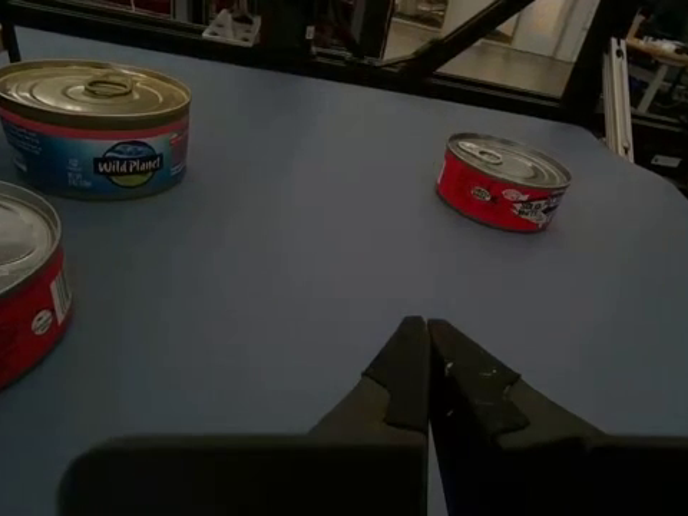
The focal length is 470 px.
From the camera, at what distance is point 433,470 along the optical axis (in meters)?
0.138

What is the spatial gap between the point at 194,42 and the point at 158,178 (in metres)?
0.300

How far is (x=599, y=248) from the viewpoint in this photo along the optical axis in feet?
0.932

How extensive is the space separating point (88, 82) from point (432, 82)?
0.373m

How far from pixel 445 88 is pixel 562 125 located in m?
0.153

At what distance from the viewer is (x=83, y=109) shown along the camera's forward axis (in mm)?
223

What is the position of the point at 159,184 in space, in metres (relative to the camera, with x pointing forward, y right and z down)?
(0.245, -0.092, -0.037)

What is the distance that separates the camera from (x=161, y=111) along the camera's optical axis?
22.9 cm

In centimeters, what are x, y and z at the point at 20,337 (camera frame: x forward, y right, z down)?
(14.0, -9.1, 2.3)

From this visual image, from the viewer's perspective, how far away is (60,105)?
0.223 m

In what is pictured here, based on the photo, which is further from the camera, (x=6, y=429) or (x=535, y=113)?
(x=535, y=113)

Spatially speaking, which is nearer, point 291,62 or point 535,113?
point 291,62

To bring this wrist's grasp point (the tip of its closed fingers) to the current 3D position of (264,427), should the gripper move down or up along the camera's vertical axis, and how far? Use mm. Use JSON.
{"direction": "down", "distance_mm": 32}

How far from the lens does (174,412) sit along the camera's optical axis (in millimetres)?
144

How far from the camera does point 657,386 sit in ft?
0.607

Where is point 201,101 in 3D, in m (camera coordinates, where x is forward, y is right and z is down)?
(0.376, -0.110, -0.123)

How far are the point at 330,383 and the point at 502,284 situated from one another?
0.114 m

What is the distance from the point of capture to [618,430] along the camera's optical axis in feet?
0.533

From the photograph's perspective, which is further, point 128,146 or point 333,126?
point 333,126

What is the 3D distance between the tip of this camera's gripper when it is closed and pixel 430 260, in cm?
13.5

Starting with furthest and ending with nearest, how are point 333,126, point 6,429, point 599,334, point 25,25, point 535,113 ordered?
point 535,113
point 25,25
point 333,126
point 599,334
point 6,429

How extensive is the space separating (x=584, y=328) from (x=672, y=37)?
564.3 centimetres

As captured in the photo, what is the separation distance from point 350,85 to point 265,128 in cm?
18.6

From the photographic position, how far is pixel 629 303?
23.7cm

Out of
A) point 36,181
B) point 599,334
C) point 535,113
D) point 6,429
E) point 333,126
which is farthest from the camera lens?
point 535,113

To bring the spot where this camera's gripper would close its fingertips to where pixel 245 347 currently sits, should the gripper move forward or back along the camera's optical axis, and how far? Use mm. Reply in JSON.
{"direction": "forward", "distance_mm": 62}

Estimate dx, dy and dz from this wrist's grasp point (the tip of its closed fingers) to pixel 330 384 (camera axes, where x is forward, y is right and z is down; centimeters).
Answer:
(5.4, -2.5, 2.4)
